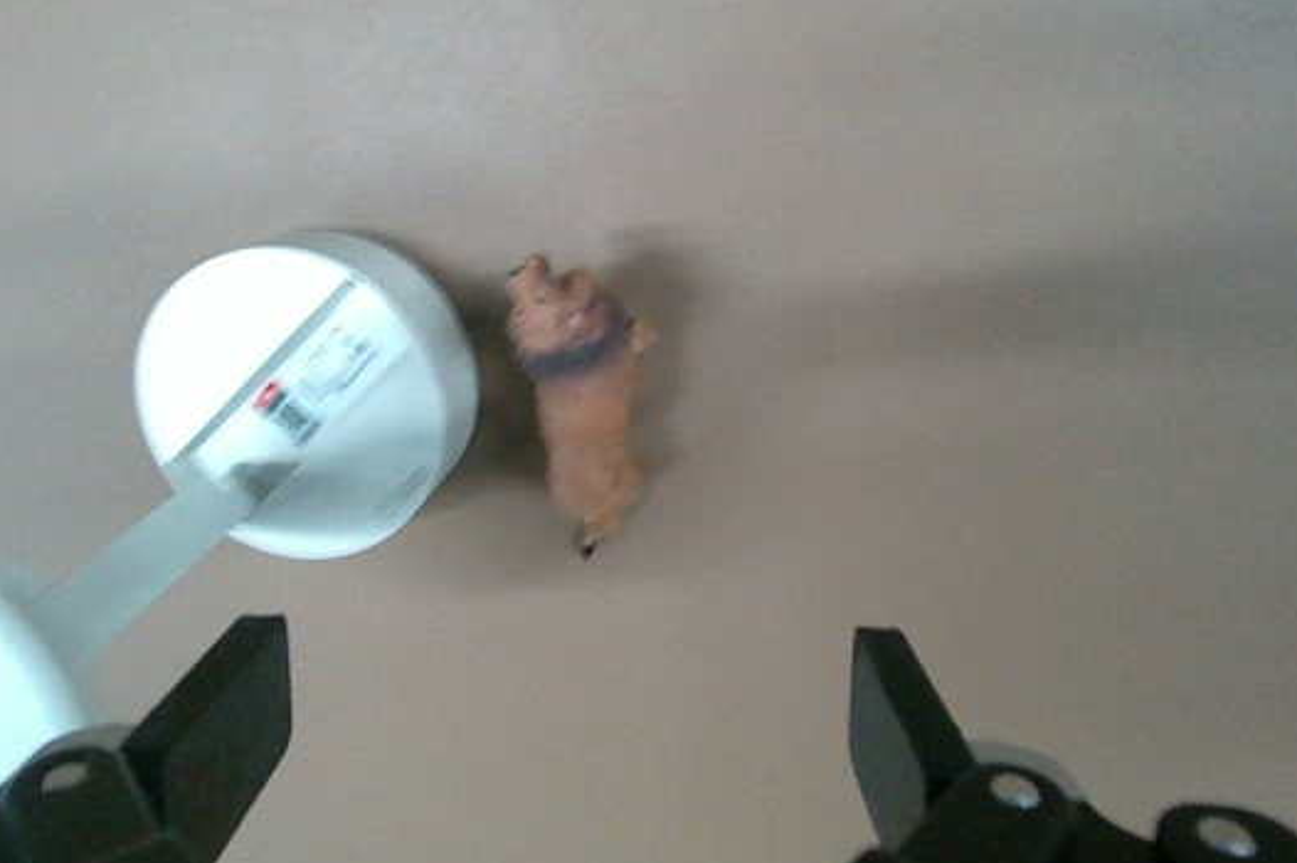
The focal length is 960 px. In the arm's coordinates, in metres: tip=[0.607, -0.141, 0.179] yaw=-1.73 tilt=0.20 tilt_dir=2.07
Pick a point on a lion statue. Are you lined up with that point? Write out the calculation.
Lion statue: pixel (583, 398)
Going straight down, the gripper lands at: (685, 380)
Offset right in the picture: about -0.025 m
Offset up in the picture: about 0.011 m
Picture right, in the arm's axes = (cos(yaw), sin(yaw)) = (cos(-1.73), sin(-1.73)) = (-0.159, -0.987)
Picture up, in the arm's axes = (-sin(yaw), cos(yaw)) = (0.987, -0.159)
Move = offset right * picture right + offset up * picture up = -0.025 * (-0.159, -0.987) + 0.011 * (0.987, -0.159) = (0.015, 0.023) m
Target = tip + move = (0.607, -0.141) + (0.015, 0.023) = (0.622, -0.118) m
Distance to move = sqrt(0.015^2 + 0.023^2) = 0.027 m
Lined up (within 0.02 m)? 0.027 >= 0.02, so no
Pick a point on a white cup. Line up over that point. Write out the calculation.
White cup: pixel (302, 398)
Going straight down, the gripper lands at: (685, 380)
Offset right in the picture: about -0.138 m
Offset up in the picture: about -0.004 m
Picture right, in the arm's axes = (cos(yaw), sin(yaw)) = (cos(-1.73), sin(-1.73)) = (-0.159, -0.987)
Picture up, in the arm's axes = (-sin(yaw), cos(yaw)) = (0.987, -0.159)
Move = offset right * picture right + offset up * picture up = -0.138 * (-0.159, -0.987) + (-0.004) * (0.987, -0.159) = (0.018, 0.137) m
Target = tip + move = (0.607, -0.141) + (0.018, 0.137) = (0.625, -0.004) m
Distance to move = sqrt(0.018^2 + 0.137^2) = 0.138 m
Lined up before the move (within 0.02 m)? 0.138 >= 0.02, so no
